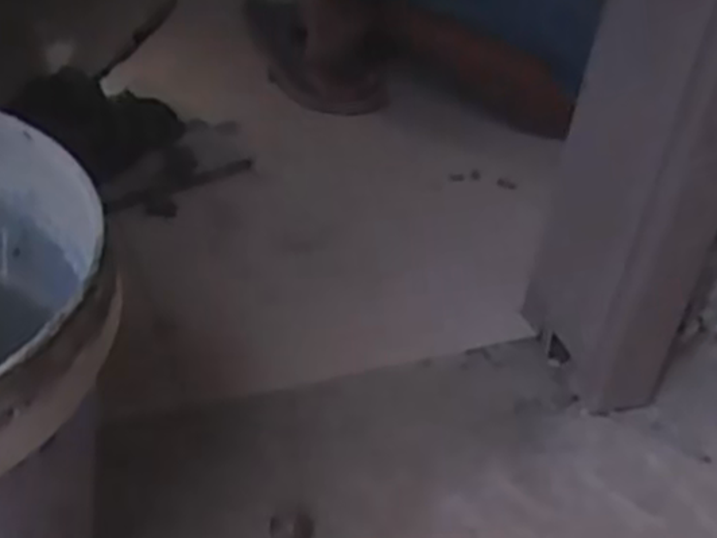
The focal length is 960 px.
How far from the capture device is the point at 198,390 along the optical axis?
85.8cm

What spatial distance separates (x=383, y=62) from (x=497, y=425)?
60.5cm

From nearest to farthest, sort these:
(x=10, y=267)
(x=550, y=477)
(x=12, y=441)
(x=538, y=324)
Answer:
(x=12, y=441), (x=10, y=267), (x=550, y=477), (x=538, y=324)

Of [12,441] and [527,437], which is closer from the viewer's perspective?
[12,441]

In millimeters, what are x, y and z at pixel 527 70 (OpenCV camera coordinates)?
(224, -269, 1336)

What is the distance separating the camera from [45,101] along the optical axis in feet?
3.695

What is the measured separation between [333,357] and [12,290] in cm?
35.5

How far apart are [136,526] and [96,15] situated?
90.2 cm

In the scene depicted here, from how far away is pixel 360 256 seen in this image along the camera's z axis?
3.530ft

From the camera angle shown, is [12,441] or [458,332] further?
[458,332]

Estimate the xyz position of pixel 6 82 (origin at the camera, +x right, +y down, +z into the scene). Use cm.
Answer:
(-52.1, -27.3, 137.7)

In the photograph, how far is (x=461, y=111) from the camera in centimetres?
134.6

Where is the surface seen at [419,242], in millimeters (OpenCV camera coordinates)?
(67, -31, 1119)

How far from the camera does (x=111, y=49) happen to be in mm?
1440

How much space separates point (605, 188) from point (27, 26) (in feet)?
3.090

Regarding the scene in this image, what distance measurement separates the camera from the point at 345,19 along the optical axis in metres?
1.417

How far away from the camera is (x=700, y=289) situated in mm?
861

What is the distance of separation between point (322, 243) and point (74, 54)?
61.0 centimetres

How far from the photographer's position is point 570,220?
911mm

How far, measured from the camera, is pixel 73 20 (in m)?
1.398

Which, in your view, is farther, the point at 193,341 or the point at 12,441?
the point at 193,341

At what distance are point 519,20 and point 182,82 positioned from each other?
0.461 metres

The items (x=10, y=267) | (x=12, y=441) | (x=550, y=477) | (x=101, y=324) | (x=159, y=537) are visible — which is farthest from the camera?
(x=550, y=477)
